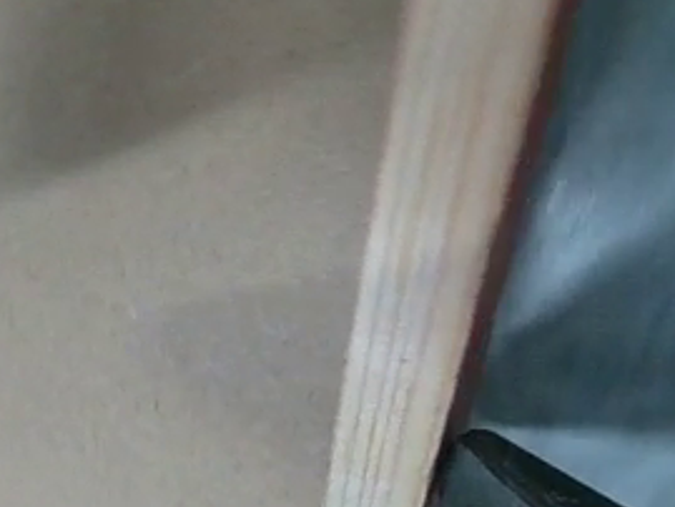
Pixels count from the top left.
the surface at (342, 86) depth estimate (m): 0.140
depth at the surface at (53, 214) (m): 0.171
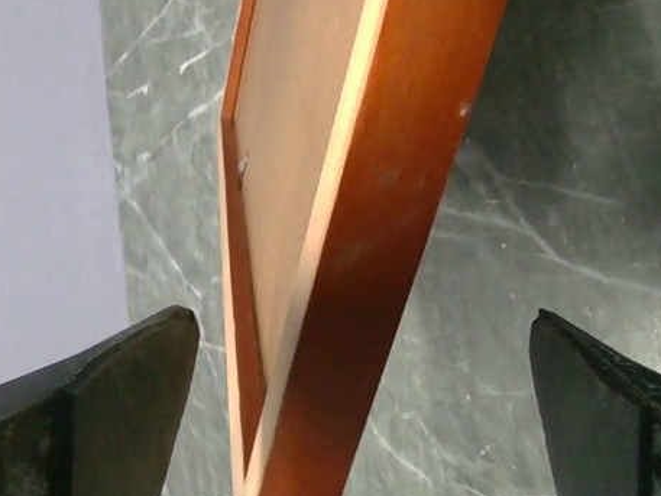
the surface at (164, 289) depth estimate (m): 0.569
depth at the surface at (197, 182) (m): 0.502
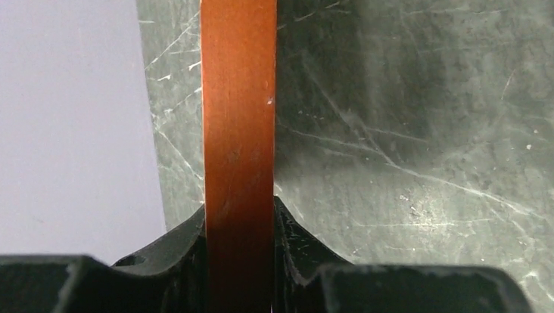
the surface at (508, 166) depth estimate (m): 0.247
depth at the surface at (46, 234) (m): 0.511
